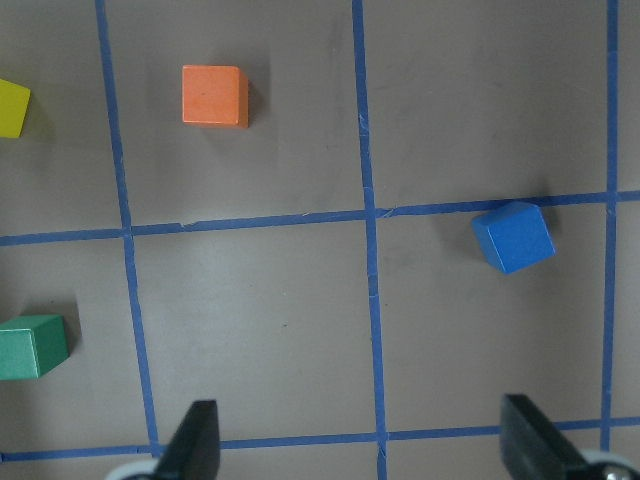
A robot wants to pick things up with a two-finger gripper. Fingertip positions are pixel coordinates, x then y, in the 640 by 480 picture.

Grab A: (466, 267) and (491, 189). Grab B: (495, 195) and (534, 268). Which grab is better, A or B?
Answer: B

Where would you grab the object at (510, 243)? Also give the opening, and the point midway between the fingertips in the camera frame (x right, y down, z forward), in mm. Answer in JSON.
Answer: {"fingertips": [[496, 273], [518, 195]], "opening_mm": 78, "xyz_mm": [173, -2, 440]}

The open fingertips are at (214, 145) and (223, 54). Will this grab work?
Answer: Yes

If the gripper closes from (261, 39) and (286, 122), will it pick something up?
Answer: No

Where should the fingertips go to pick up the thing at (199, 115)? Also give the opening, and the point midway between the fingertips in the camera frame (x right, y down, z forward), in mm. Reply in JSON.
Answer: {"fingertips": [[211, 139], [228, 61]], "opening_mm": 73, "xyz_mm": [-99, -127, 430]}

